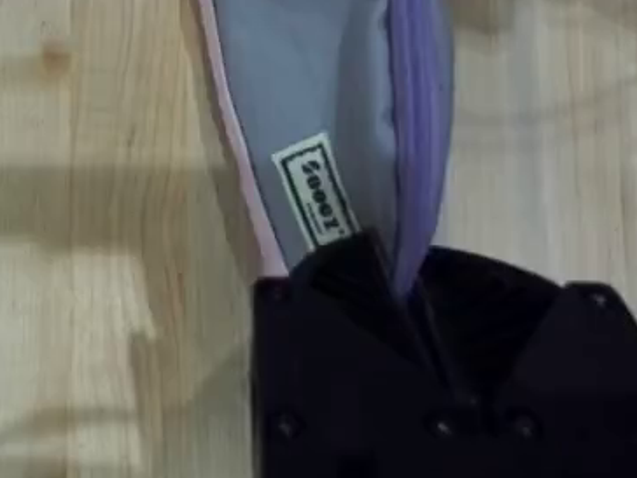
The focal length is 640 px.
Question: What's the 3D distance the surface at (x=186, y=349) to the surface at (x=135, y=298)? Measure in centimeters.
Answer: ~2.9 centimeters

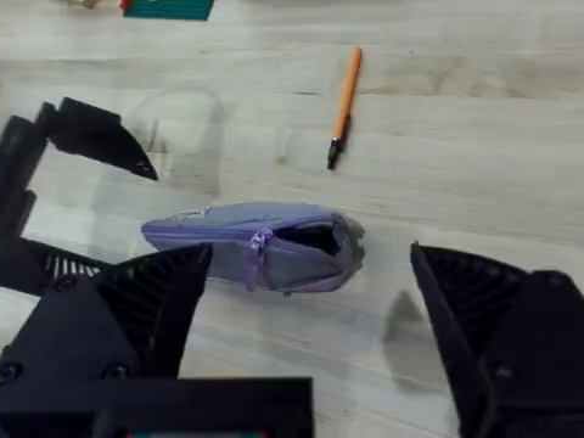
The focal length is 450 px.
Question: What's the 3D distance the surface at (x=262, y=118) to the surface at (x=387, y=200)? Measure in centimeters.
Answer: ~18.9 centimeters

